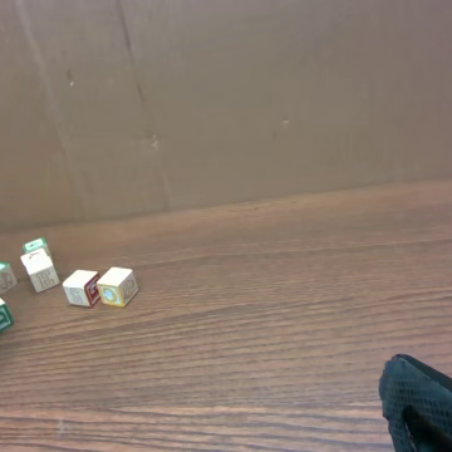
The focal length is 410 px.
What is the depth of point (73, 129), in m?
0.628
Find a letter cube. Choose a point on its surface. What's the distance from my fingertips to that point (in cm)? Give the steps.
Where the fingertips would meet: at (186, 373), depth ≈ 9.5 cm
Letter cube: at (117, 284), depth ≈ 43.2 cm
Ahead = object depth − fingertip depth = 43.2 − 9.5 = 33.7 cm
Right of the fingertips ≈ -7.4 cm
Down from the fingertips ≈ 2.9 cm
Distance = √(ahead² + right² + down²) = √(33.7² + (-7.4)² + 2.9²) = 34.6 cm
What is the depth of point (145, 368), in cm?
35.2
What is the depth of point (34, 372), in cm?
37.6
